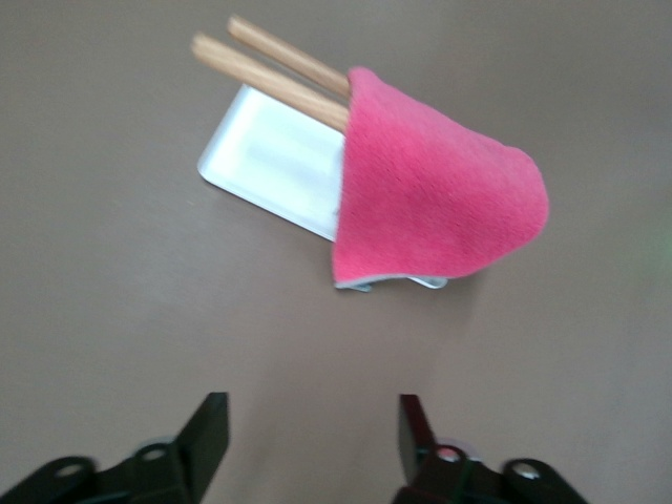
depth from camera for the surface at 277,103 Answer: 0.366 m
What's the range from the camera to the surface at 321,191? Answer: 0.360 m
What distance is the surface at 269,172 from the camera at? Answer: 0.353 m
In this picture, how far from the camera is the surface at 116,127? Answer: 0.335 m
If I'm looking through this camera, how far away is the surface at 418,18? Answer: 0.421 m
